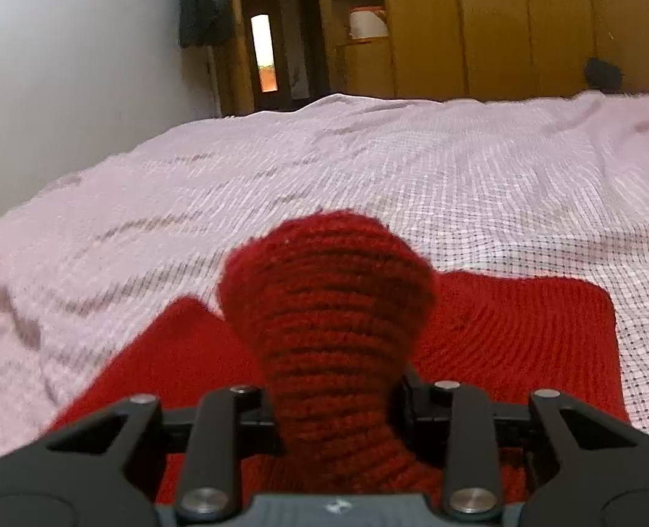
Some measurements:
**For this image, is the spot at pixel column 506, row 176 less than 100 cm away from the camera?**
yes

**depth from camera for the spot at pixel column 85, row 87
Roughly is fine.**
Close to 207 cm.

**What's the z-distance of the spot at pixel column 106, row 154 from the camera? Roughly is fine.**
Close to 228 cm.

